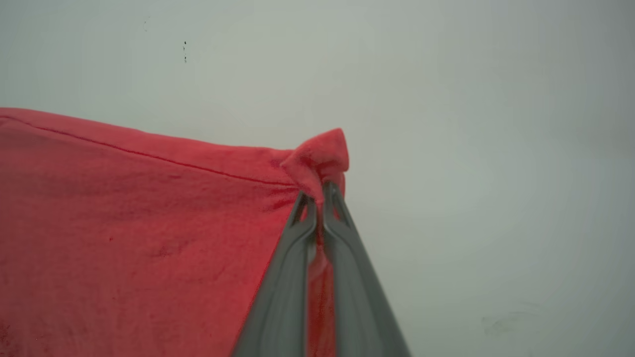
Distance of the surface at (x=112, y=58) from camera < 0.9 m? Yes.
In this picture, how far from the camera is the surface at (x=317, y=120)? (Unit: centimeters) 39.2 cm.
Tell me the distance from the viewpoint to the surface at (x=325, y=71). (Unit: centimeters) 37.1 cm.
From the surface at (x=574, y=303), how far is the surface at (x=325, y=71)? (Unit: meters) 0.562 m.
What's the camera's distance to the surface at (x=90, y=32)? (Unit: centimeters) 42.4 cm.
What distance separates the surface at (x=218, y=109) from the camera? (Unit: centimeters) 42.3 cm.
